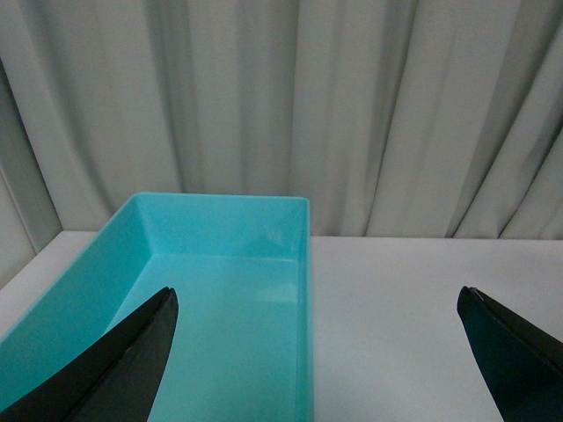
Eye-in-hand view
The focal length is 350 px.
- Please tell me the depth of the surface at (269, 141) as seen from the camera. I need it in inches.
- Depth: 19.1 in.
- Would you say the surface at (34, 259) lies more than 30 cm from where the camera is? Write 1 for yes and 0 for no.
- 1
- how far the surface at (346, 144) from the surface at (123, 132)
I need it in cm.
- About 29.9 cm apart.
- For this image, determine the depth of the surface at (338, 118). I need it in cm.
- It's roughly 45.6 cm from the lens.
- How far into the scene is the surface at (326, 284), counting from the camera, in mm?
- The camera is 474 mm from the surface at (326, 284).
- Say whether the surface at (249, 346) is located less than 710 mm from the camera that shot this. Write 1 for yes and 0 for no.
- 1
